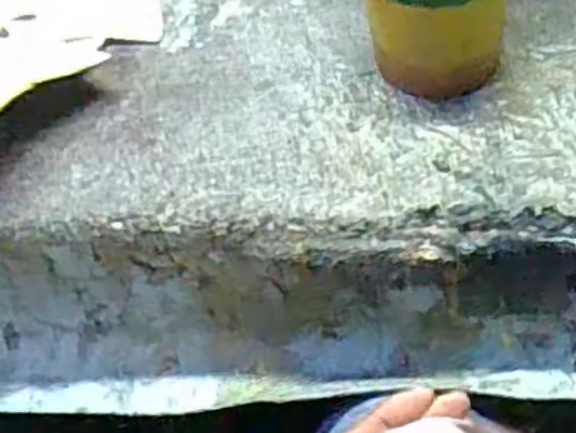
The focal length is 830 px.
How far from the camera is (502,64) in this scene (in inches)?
21.22

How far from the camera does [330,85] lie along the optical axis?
54.8 centimetres

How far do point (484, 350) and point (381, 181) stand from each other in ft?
0.440

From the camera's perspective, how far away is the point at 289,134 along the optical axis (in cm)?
52.5

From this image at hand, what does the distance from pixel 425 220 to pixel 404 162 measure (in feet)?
0.144

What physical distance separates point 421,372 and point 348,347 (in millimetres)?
52

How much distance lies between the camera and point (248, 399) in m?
0.548

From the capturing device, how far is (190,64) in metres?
0.575

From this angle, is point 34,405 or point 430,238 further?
point 34,405

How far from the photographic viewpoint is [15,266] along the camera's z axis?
0.539m

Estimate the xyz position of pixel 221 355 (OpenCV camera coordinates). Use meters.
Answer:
(-0.041, 0.090, 0.561)

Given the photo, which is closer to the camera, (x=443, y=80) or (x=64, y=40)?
(x=443, y=80)

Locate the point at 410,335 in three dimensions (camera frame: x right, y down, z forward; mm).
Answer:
(80, 77, 534)

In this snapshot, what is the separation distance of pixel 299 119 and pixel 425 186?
0.097 meters

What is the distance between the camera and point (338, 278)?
0.492 m

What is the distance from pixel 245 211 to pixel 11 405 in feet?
0.724

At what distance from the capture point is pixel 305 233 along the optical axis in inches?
19.00

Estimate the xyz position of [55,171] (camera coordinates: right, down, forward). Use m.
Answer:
(-0.139, -0.028, 0.532)

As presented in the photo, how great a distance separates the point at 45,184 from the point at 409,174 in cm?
21.9

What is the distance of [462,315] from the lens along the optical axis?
1.700 feet
